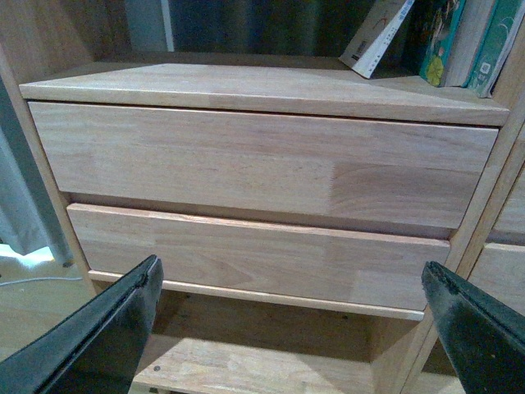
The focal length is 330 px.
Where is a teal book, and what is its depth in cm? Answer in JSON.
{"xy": [447, 42], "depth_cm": 38.4}
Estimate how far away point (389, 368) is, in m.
0.639
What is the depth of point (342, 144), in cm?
37.3
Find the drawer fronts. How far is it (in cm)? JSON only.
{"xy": [255, 164], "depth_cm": 40.5}
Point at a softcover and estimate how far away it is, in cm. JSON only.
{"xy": [376, 39], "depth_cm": 44.5}
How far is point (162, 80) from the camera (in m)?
0.428
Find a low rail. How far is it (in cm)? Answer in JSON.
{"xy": [247, 361], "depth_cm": 76.7}
